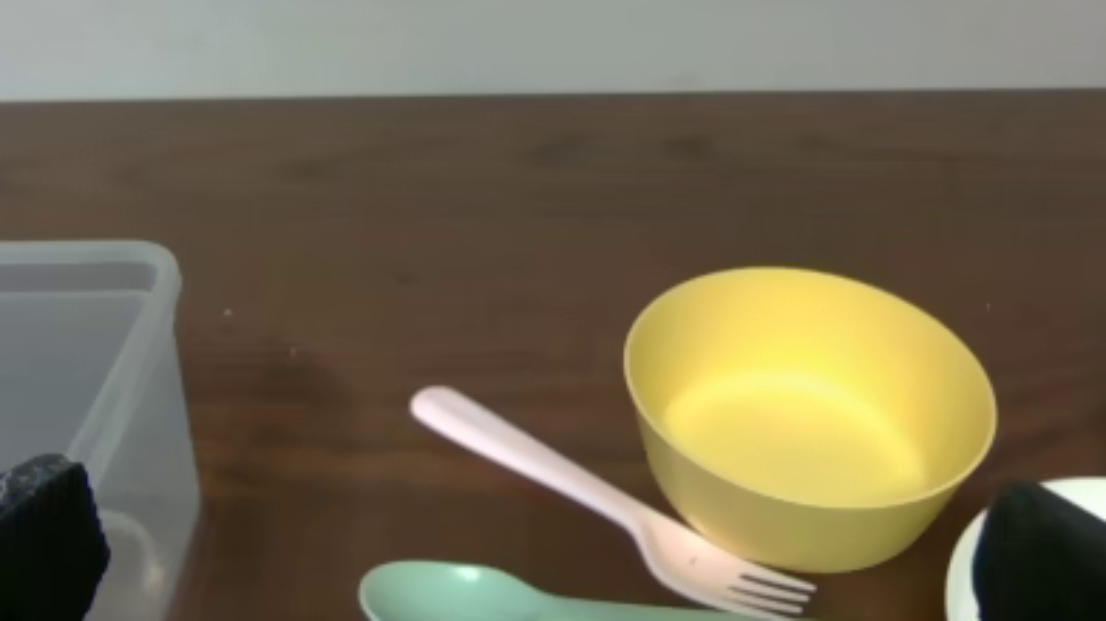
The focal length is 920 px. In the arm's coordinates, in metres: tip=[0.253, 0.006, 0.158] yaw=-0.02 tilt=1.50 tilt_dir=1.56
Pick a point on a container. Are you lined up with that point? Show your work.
Container: pixel (812, 395)
Going straight down, the gripper lands: below the picture
Offset right in the picture ≈ 0.100 m
Offset up in the picture ≈ 0.215 m
Picture right, in the arm's axes = (cos(yaw), sin(yaw)) = (cos(-0.02), sin(-0.02)) = (1.000, -0.020)
Picture up, in the arm's axes = (-sin(yaw), cos(yaw)) = (0.020, 1.000)
Move = offset right × picture right + offset up × picture up = 0.100 × (1.000, -0.020) + 0.215 × (0.020, 1.000) = (0.104, 0.213) m
New position = tip + move = (0.253, 0.006) + (0.104, 0.213) = (0.357, 0.219) m
Length of the move = √(0.104² + 0.213²) = 0.237 m
Lined up (within 0.02 m)? 0.237 ≥ 0.02, so no
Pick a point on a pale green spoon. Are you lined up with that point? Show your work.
Pale green spoon: pixel (460, 611)
Going straight down, the gripper lands: below the picture
Offset right in the picture ≈ -0.030 m
Offset up in the picture ≈ 0.115 m
Picture right, in the arm's axes = (cos(yaw), sin(yaw)) = (cos(-0.02), sin(-0.02)) = (1.000, -0.020)
Picture up, in the arm's axes = (-sin(yaw), cos(yaw)) = (0.020, 1.000)
Move = offset right × picture right + offset up × picture up = -0.030 × (1.000, -0.020) + 0.115 × (0.020, 1.000) = (-0.028, 0.116) m
New position = tip + move = (0.253, 0.006) + (-0.028, 0.116) = (0.225, 0.122) m
Length of the move = √((-0.028)² + 0.116²) = 0.119 m
Lined up (within 0.02 m)? 0.119 ≥ 0.02, so no
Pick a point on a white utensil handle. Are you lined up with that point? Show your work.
White utensil handle: pixel (455, 415)
Going straight down, the gripper lands: below the picture
Offset right in the picture ≈ -0.038 m
Offset up in the picture ≈ 0.203 m
Picture right, in the arm's axes = (cos(yaw), sin(yaw)) = (cos(-0.02), sin(-0.02)) = (1.000, -0.020)
Picture up, in the arm's axes = (-sin(yaw), cos(yaw)) = (0.020, 1.000)
Move = offset right × picture right + offset up × picture up = -0.038 × (1.000, -0.020) + 0.203 × (0.020, 1.000) = (-0.034, 0.204) m
New position = tip + move = (0.253, 0.006) + (-0.034, 0.204) = (0.219, 0.210) m
Length of the move = √((-0.034)² + 0.204²) = 0.207 m
Lined up (within 0.02 m)? 0.207 ≥ 0.02, so no
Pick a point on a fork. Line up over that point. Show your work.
Fork: pixel (724, 582)
Going straight down, the gripper lands: below the picture
Offset right in the picture ≈ 0.050 m
Offset up in the picture ≈ 0.128 m
Picture right, in the arm's axes = (cos(yaw), sin(yaw)) = (cos(-0.02), sin(-0.02)) = (1.000, -0.020)
Picture up, in the arm's axes = (-sin(yaw), cos(yaw)) = (0.020, 1.000)
Move = offset right × picture right + offset up × picture up = 0.050 × (1.000, -0.020) + 0.128 × (0.020, 1.000) = (0.053, 0.127) m
New position = tip + move = (0.253, 0.006) + (0.053, 0.127) = (0.306, 0.133) m
Length of the move = √(0.053² + 0.127²) = 0.138 m
Already lined up (within 0.02 m)? 0.138 ≥ 0.02, so no
